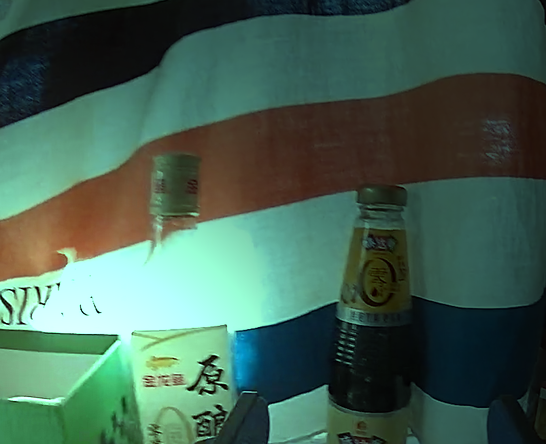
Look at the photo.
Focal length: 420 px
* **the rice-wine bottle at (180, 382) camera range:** 0.223 m.
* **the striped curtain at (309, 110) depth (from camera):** 0.275 m.
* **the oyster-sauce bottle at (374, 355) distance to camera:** 0.250 m.
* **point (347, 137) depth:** 0.281 m.
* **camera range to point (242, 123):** 0.270 m.
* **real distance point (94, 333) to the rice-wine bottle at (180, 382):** 0.116 m.
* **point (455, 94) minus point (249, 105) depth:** -0.041 m.
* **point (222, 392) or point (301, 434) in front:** Point (222, 392).
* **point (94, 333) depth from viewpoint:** 0.298 m.
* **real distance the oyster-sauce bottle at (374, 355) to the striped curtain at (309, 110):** 0.167 m.
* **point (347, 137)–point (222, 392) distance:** 0.184 m.
